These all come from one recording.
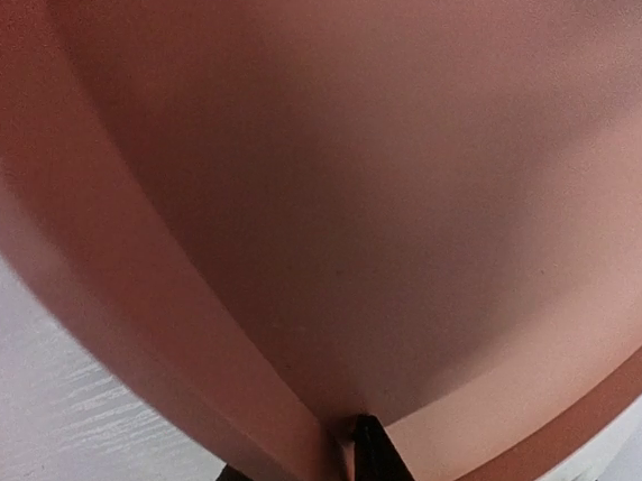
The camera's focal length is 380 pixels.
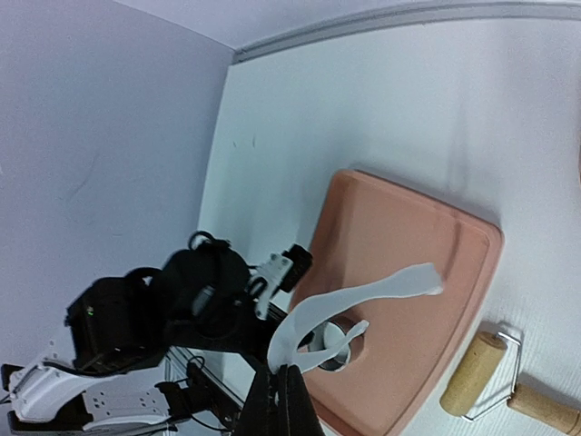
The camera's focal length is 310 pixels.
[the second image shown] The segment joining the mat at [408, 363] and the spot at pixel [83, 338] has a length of 352mm.
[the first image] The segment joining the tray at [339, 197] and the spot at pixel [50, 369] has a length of 88mm.
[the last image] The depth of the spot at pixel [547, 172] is 249mm.
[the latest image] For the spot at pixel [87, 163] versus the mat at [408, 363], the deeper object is the spot at pixel [87, 163].
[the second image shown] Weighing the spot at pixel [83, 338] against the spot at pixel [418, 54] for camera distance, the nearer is the spot at pixel [83, 338].
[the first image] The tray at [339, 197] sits 71mm from the camera.
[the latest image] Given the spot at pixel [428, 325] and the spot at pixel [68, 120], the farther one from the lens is the spot at pixel [68, 120].
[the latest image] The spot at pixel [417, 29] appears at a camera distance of 361mm.
